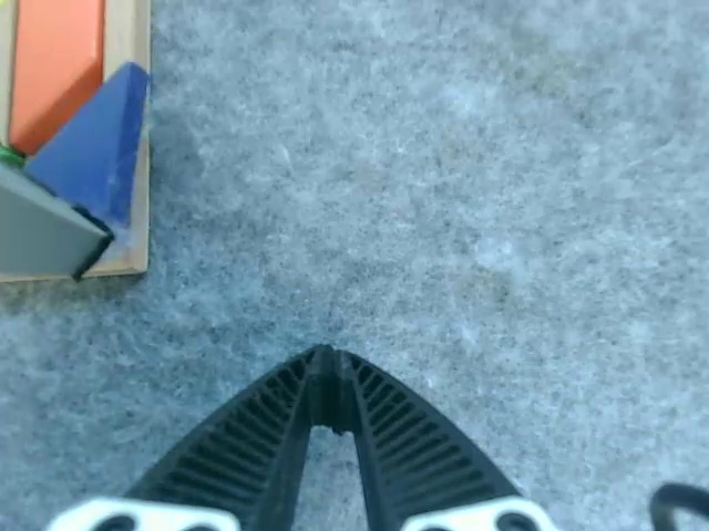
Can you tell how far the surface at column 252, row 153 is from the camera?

143 mm

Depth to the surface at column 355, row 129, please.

141 mm

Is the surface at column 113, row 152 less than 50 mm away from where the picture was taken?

No

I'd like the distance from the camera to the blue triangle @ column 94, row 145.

119 mm

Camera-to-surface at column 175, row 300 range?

140 mm

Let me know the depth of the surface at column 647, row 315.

128 mm

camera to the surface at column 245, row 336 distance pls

137 mm

